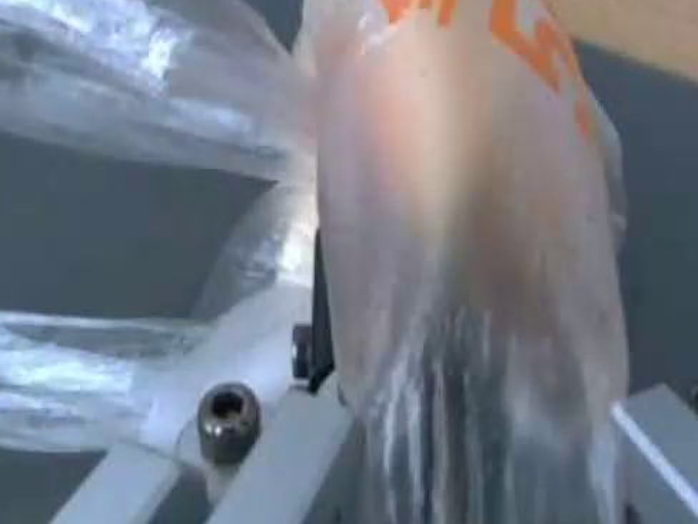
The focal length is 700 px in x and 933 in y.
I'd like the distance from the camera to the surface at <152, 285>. 17.5 cm
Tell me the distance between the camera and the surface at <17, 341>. 16.2 cm
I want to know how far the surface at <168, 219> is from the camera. 18.5 cm
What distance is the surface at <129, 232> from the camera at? 18.4 cm
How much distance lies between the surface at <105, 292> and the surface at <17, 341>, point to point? 2.2 cm
